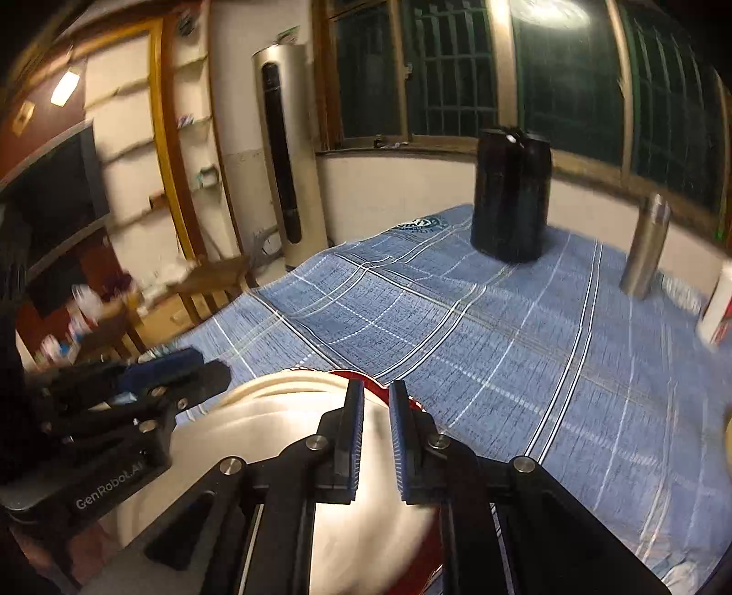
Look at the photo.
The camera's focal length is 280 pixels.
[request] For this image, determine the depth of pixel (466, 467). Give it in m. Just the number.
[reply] 0.067
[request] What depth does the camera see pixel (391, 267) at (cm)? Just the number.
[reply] 43.1
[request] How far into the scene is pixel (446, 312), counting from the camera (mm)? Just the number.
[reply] 336
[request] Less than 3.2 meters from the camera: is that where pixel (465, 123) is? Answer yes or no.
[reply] Yes
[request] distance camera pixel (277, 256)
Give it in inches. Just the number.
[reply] 93.2
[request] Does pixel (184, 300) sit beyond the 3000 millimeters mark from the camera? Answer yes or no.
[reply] No
